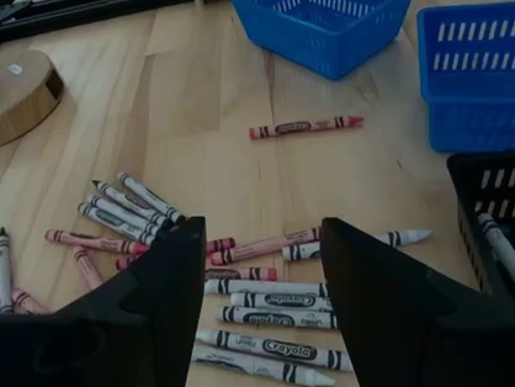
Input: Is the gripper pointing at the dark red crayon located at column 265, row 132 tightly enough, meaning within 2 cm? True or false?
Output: false
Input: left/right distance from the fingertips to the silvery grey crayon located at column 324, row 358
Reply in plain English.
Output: The lateral shift required before the jaws line up with the silvery grey crayon located at column 324, row 358 is 3.8 cm right.
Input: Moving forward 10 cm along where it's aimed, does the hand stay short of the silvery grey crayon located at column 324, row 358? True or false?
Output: false
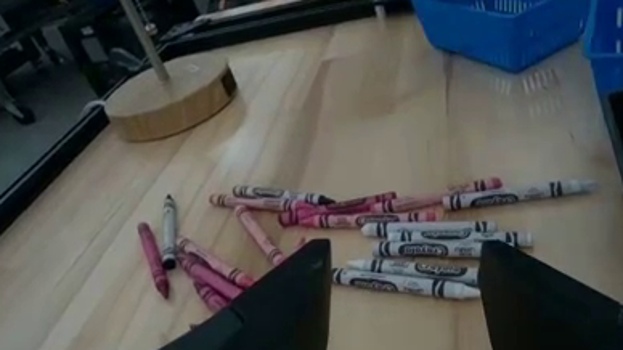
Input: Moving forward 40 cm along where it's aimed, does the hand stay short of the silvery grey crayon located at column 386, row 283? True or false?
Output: false
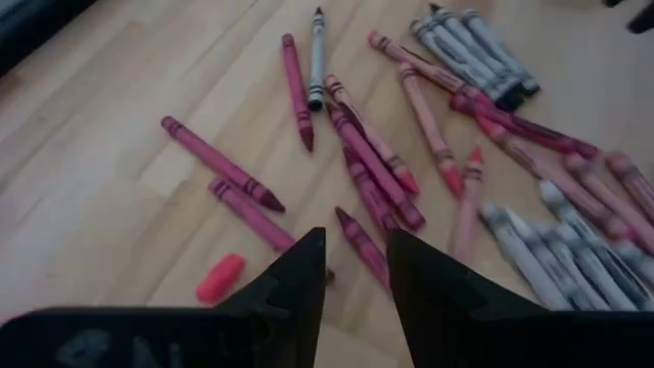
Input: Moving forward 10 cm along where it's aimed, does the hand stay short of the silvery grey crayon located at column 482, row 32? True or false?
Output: true
